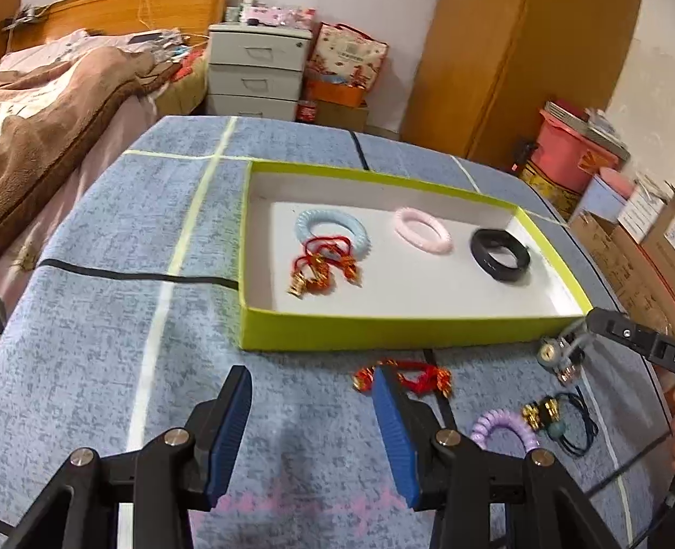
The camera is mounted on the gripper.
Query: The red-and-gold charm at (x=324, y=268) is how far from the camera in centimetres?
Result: 21.1 cm
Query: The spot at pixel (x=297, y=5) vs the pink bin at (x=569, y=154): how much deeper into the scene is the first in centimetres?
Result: 38.7 cm
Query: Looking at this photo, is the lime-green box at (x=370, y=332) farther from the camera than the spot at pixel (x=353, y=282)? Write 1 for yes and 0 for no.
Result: 0
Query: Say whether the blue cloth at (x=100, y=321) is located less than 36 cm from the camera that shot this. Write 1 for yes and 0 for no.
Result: 1
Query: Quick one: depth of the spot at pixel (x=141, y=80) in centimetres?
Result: 80.1 cm
